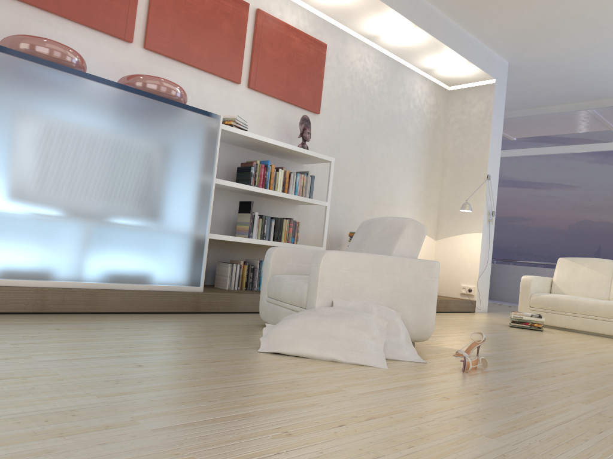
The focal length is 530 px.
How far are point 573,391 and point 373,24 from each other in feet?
15.5

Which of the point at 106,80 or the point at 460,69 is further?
the point at 460,69

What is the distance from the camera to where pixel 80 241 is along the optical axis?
11.3 ft

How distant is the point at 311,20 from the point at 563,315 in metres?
4.27

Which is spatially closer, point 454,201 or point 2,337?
point 2,337

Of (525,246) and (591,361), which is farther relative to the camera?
(525,246)

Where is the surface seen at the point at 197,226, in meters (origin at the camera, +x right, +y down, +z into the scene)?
(-0.83, -0.03, 4.07)

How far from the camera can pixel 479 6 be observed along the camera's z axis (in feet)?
20.0

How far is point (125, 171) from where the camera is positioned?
364 cm

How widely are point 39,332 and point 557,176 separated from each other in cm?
1330

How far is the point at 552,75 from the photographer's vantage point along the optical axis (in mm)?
7889

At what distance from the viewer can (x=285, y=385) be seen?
6.94 ft

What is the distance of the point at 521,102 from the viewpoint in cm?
926

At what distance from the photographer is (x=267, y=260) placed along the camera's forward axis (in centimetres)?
378

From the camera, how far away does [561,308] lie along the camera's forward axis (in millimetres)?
5864

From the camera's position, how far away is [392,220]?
3620 millimetres

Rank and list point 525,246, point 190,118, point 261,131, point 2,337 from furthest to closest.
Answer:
point 525,246 > point 261,131 > point 190,118 > point 2,337

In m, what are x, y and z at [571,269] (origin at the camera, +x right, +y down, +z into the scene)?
(3.21, 0.48, 6.43)

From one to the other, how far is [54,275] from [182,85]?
213 centimetres

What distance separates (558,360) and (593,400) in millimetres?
1224

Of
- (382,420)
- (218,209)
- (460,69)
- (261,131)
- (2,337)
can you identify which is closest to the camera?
(382,420)

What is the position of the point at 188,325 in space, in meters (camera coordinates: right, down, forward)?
(-0.76, 0.62, 3.43)

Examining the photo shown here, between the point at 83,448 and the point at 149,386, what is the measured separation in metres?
0.61
